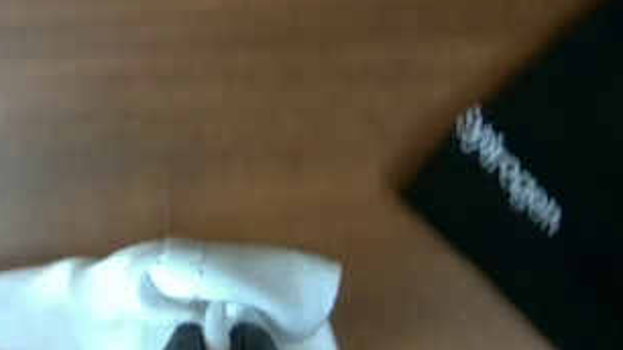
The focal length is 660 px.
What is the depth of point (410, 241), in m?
0.23
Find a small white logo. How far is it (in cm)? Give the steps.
Pixel: (479, 137)
Edge pixels: (462, 117), (554, 231)
Apparent span = √((554 - 462)² + (231 - 117)²) = 146 px
Physical span ≈ 4.9 cm
Depth = focal length · physical span / apparent span = 660 · 4.9 / 146 = 22.2 cm
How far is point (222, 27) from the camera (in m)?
0.24
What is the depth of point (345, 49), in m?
0.24
